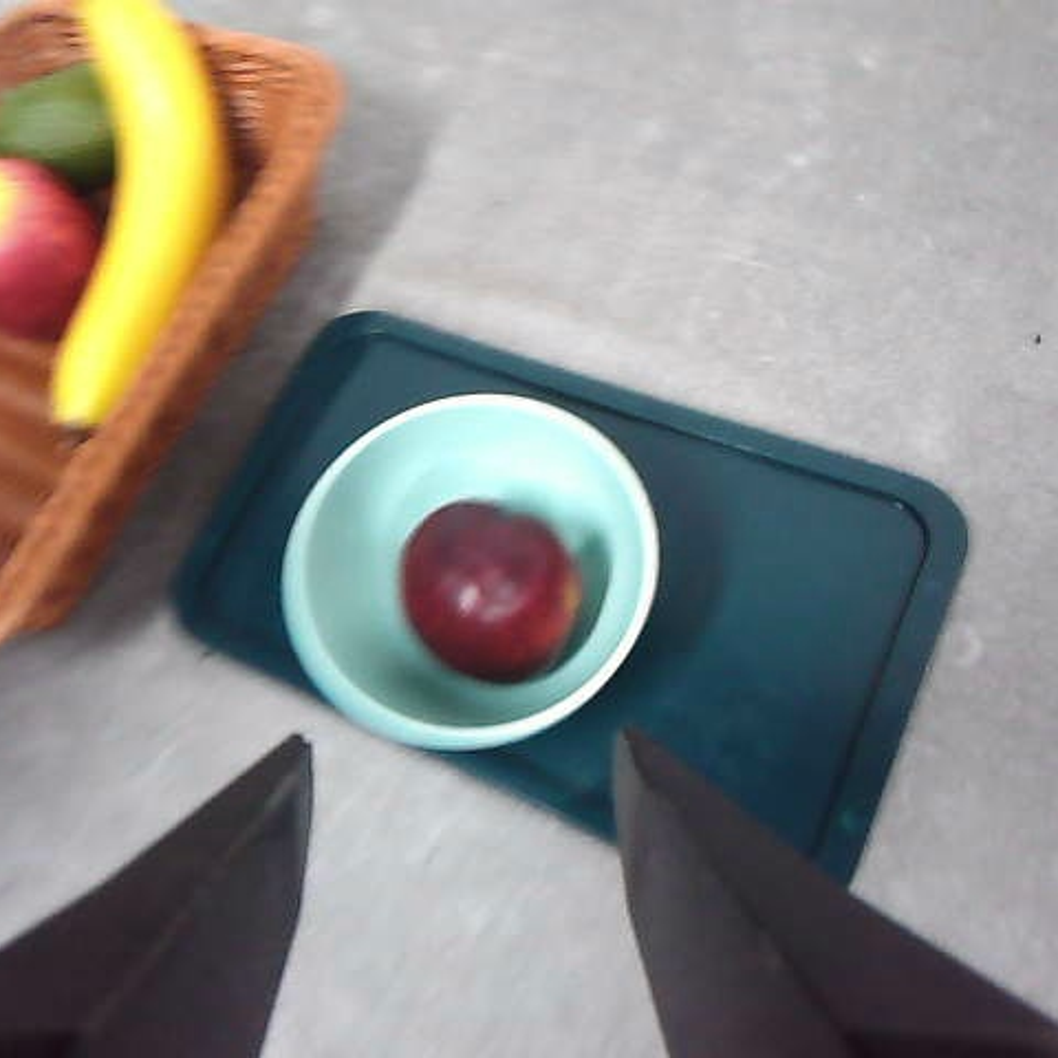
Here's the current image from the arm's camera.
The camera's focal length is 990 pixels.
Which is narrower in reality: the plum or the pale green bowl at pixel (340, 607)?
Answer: the plum
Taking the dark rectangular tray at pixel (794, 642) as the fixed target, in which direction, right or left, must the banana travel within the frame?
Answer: right
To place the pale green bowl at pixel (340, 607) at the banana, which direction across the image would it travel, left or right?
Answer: left
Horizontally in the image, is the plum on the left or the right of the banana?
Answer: right
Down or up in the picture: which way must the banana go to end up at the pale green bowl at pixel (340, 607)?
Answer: down
